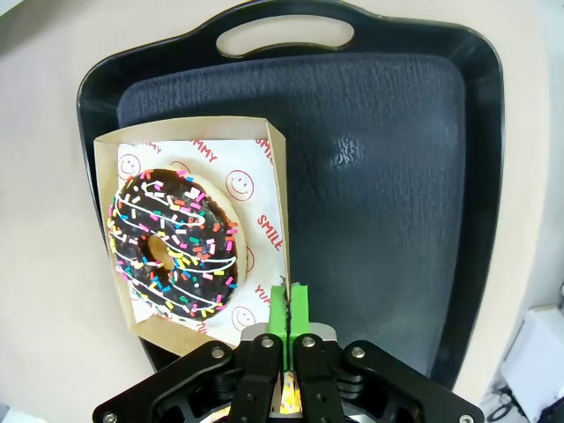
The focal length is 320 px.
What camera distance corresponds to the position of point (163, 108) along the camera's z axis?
19.9 centimetres

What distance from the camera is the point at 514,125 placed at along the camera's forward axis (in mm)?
200

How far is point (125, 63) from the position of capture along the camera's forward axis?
0.568ft

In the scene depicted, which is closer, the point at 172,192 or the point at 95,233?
the point at 172,192

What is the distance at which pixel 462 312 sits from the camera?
240 mm

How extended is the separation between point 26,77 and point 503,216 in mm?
425

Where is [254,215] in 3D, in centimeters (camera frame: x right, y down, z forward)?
(-1.5, -0.2, 16.6)

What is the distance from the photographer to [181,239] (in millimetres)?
161

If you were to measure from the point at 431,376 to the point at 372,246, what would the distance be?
180 mm

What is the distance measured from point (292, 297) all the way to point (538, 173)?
0.243 meters

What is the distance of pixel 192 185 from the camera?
0.155 m

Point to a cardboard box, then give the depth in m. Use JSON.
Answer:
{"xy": [269, 189], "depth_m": 0.161}

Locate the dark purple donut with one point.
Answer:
(172, 242)

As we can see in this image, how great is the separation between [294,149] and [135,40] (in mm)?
140

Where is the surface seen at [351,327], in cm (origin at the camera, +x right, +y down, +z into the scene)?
(5.8, 9.2, 25.9)

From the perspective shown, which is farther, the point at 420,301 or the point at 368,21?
the point at 420,301

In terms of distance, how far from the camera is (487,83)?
0.564ft

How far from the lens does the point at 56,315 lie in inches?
10.89

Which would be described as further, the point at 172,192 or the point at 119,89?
the point at 119,89
